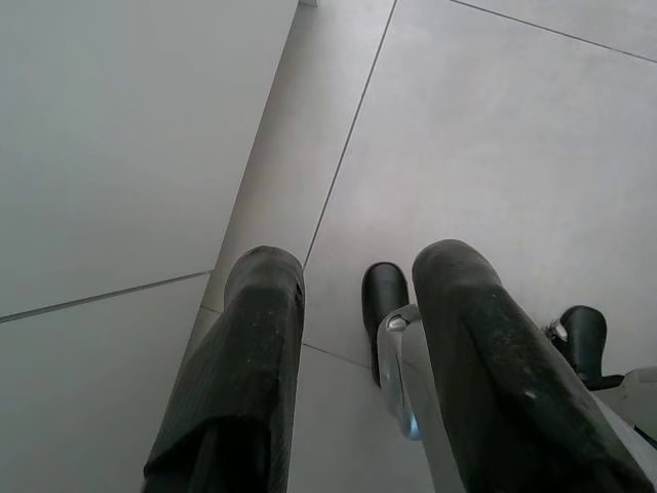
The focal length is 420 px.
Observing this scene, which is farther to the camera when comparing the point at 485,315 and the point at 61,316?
the point at 61,316

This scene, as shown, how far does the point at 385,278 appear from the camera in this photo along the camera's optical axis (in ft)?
2.031

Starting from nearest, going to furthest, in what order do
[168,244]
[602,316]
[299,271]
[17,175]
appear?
[299,271], [17,175], [168,244], [602,316]

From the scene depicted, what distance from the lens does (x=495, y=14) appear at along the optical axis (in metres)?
0.624

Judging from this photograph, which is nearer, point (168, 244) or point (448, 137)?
point (168, 244)

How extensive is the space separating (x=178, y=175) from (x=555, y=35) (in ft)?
1.928

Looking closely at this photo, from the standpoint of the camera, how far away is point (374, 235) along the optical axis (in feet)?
2.116

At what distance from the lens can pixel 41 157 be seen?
9.27 inches

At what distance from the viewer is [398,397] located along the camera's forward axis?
0.311 m

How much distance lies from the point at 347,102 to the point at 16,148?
49.3 centimetres

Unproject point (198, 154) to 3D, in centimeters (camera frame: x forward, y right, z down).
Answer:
(41.4, -13.2, -9.0)

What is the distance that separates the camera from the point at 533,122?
63.1 centimetres

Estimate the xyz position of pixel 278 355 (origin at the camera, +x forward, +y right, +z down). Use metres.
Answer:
(0.062, -0.008, 0.016)

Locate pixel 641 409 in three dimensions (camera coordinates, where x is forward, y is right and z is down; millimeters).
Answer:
(410, 304, 162)

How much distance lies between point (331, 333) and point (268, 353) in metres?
0.601

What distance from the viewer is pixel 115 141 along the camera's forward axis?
29.0 centimetres

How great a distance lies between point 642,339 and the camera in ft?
2.053

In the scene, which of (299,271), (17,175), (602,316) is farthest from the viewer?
(602,316)

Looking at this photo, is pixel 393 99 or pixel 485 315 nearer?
pixel 485 315

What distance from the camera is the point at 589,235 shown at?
62.9cm

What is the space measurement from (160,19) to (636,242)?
68.8 cm

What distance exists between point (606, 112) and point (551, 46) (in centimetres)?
12.8

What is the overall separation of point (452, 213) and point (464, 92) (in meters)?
0.183
